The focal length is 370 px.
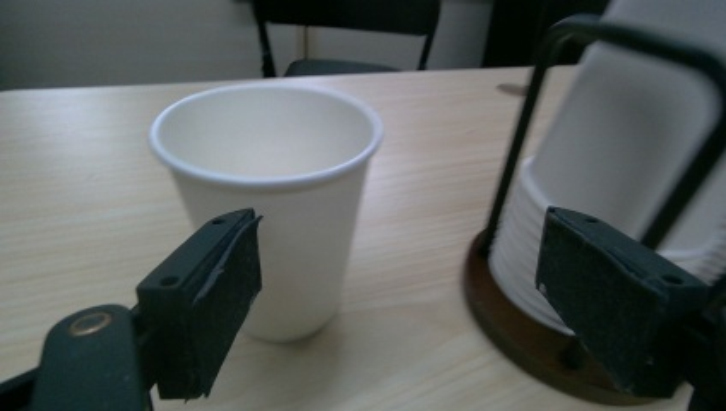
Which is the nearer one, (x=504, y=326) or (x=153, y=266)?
(x=504, y=326)

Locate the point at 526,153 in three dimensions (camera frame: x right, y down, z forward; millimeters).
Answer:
(142, -44, 319)

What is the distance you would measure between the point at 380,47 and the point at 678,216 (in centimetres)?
157.2

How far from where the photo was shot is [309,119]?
0.529 feet

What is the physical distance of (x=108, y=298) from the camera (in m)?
0.170

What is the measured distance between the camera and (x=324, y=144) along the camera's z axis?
0.163 metres

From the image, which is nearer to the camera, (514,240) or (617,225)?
(617,225)

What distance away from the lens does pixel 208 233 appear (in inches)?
3.10

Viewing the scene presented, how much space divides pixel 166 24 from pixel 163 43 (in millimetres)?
62

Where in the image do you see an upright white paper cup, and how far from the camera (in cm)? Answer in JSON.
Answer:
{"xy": [269, 197], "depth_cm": 10.3}

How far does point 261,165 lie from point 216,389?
9.4 centimetres

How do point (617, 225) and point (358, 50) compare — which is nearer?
point (617, 225)

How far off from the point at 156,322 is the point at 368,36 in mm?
1593

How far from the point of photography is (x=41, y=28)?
43.95 inches

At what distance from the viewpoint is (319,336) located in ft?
0.538

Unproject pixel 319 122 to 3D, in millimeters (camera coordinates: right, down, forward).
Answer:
(-18, -35, 160)

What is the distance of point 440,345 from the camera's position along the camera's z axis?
164 mm

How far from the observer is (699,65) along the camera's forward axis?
8.9cm
